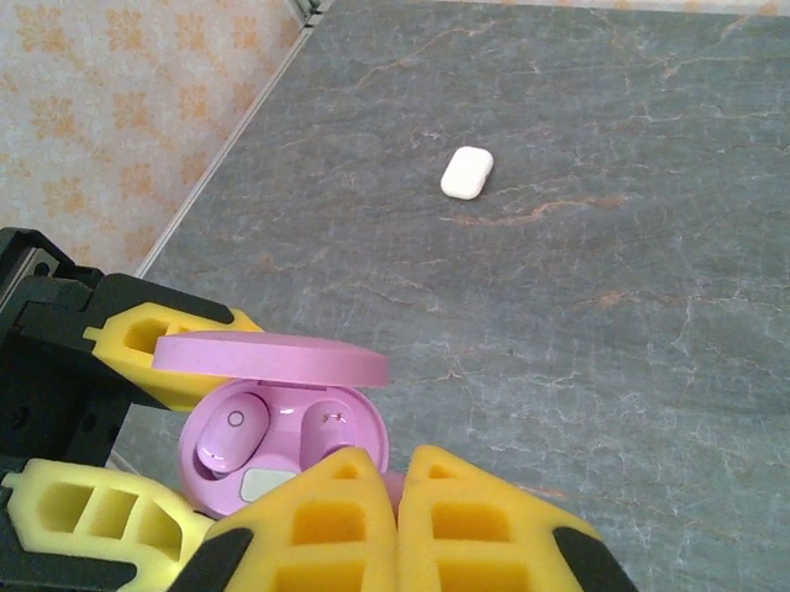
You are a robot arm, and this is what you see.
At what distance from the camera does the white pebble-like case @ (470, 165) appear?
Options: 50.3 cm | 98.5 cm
50.3 cm
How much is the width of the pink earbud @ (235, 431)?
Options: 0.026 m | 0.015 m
0.015 m
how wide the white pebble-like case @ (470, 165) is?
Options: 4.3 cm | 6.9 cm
4.3 cm
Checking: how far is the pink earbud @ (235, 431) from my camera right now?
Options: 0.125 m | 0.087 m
0.125 m
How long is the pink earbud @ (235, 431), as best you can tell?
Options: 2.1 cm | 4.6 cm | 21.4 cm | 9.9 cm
2.1 cm
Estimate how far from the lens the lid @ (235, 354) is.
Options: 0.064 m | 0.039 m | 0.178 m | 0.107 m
0.107 m
